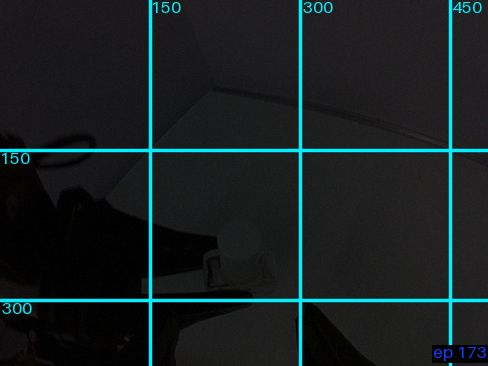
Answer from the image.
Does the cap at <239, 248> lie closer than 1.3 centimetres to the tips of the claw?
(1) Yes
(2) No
(2) No
